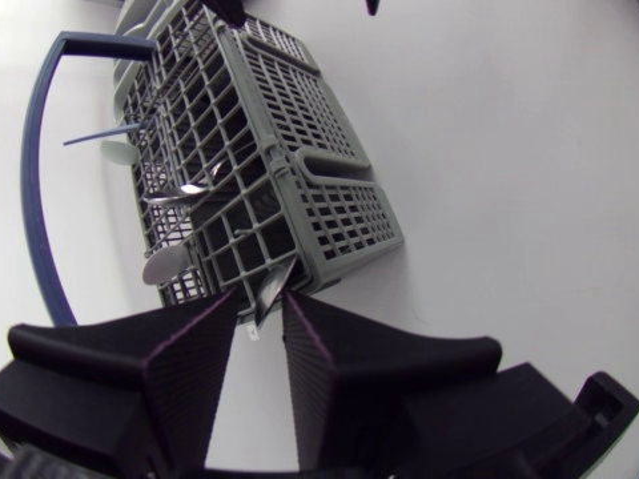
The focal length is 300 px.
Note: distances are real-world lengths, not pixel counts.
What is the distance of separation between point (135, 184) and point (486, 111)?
0.907ft

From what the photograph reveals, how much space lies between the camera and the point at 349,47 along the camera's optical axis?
0.720 ft

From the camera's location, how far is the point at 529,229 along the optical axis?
0.166 metres

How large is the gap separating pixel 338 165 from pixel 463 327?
14.7cm

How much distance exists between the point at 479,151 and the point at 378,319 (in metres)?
0.149

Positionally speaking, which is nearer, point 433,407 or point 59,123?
point 433,407

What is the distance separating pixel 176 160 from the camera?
16.8 centimetres

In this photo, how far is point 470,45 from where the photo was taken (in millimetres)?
166

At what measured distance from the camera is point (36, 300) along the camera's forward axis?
1.270 feet

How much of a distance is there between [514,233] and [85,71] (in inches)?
42.97

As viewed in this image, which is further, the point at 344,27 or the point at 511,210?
the point at 344,27

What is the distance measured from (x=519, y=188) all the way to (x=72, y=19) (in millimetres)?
1350

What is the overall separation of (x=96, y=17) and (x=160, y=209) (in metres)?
1.225

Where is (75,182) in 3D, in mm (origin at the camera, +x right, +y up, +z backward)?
(-571, 126, -532)

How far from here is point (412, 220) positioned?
0.214 m

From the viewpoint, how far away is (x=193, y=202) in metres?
0.155

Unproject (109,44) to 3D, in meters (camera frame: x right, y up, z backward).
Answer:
(-0.148, 0.143, -0.146)

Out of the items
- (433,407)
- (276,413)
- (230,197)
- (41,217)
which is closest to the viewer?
(433,407)

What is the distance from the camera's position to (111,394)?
0.036 m

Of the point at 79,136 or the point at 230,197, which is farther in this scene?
the point at 79,136

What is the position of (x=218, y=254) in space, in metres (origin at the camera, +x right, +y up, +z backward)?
(-0.052, -0.008, -0.152)

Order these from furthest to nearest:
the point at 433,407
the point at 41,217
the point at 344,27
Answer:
the point at 344,27
the point at 41,217
the point at 433,407

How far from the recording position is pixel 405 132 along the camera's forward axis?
0.682 feet
